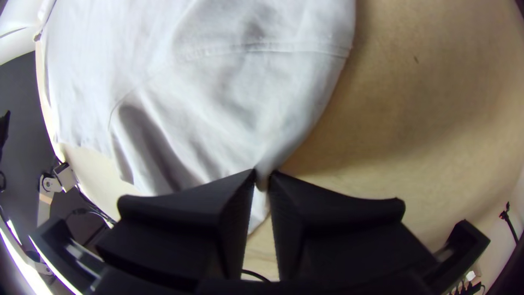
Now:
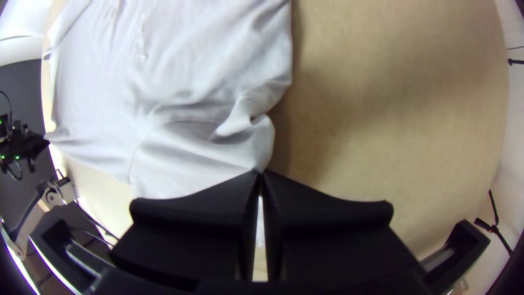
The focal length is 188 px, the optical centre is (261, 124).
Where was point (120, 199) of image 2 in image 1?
[112, 179]
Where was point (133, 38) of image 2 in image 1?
out of view
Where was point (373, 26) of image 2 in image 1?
out of view
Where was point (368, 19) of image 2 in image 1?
out of view
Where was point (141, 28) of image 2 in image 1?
out of view
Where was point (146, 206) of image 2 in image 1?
on the gripper
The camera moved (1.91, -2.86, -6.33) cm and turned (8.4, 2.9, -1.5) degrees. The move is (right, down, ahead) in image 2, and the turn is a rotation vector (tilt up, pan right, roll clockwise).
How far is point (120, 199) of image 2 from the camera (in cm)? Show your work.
Match in image 1: (112, 179)
Lens distortion: too large to triangulate
Depth ~ 23.2 cm
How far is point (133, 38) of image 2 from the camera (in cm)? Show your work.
Match in image 1: out of view, so can't triangulate
Depth ~ 15.5 cm
